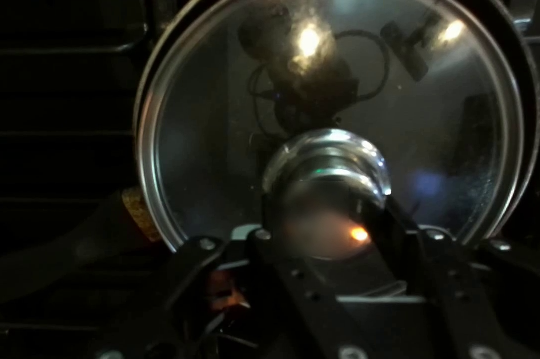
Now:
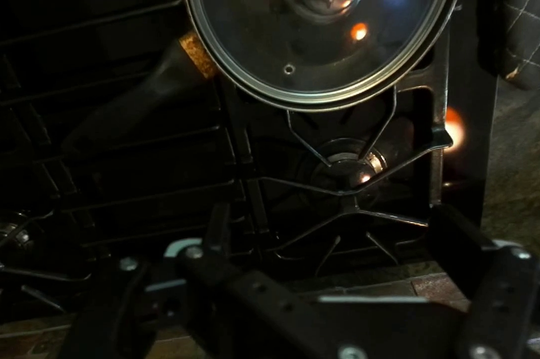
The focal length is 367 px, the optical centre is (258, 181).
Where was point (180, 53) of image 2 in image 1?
[118, 211]
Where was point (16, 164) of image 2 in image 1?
out of view
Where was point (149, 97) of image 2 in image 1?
[66, 256]
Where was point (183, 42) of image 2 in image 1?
[127, 200]
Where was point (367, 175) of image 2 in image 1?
hidden
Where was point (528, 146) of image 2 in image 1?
out of view
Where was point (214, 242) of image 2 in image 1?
on the gripper
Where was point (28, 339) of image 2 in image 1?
out of view
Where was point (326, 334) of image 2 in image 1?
on the gripper
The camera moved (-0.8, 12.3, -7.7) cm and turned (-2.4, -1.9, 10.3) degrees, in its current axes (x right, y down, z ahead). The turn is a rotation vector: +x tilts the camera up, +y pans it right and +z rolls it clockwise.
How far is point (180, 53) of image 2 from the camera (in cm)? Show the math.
In image 1: (118, 211)
Lens distortion: small
Without the rotation = (118, 211) rotated by (2.4, 1.9, -10.3) degrees = (138, 218)
Shift in y = 218 - 53 = 165 px
Pixels from centre = 218 - 181 = 37 px
Depth = (focal length · move down - pixels from centre · move ahead) / shift = (367 · 12.3 - 37 · (-7.7)) / 165 = (4514.1 - (-284.9)) / 165 = 4799 / 165 = 29.1 cm
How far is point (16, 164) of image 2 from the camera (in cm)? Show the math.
In image 1: out of view, so can't triangulate
Depth by eye ≈ 41.6 cm
